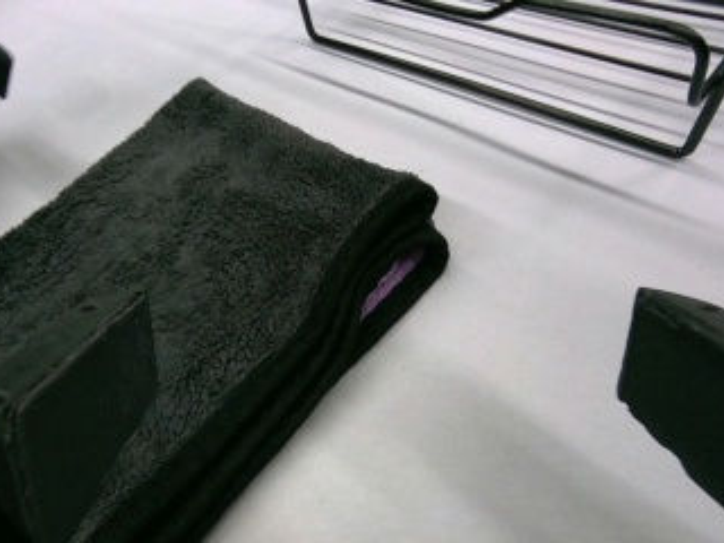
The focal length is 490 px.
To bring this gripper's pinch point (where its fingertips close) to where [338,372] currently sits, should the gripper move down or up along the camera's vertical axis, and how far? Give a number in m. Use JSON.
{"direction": "down", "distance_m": 0.025}

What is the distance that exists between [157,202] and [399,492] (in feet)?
0.456

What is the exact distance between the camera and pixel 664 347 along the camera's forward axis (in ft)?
0.269

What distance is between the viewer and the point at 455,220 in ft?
0.613

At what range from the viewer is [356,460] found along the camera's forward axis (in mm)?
141

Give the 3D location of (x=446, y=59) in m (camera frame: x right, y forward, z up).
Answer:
(0.042, 0.248, 0.106)

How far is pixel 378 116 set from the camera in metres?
0.230

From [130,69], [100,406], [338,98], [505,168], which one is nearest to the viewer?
[100,406]

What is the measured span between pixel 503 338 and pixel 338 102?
0.478 feet

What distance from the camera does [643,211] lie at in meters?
0.176

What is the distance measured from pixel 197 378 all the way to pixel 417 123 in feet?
0.480

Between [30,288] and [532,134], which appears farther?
[532,134]

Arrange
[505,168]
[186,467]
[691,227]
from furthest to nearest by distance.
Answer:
[505,168]
[691,227]
[186,467]

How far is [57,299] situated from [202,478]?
91mm

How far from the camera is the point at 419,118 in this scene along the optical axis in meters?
0.224

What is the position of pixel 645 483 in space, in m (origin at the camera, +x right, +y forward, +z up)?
(0.072, 0.127, -0.054)

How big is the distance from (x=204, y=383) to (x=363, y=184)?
0.086 m

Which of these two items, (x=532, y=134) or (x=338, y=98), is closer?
(x=532, y=134)

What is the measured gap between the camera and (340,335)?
0.503 feet

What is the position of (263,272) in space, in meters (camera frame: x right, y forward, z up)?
(-0.033, 0.162, 0.000)

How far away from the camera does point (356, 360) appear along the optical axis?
0.158 m

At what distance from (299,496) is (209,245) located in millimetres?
89

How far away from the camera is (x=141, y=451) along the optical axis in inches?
5.21

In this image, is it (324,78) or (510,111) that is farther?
(324,78)

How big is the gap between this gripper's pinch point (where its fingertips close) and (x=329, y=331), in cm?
4.2

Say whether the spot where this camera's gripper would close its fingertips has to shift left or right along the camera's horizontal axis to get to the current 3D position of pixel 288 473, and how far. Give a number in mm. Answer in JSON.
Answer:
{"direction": "left", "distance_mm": 25}

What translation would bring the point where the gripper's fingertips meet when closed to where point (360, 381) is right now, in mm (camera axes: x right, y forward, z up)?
(-4, 42, -28)
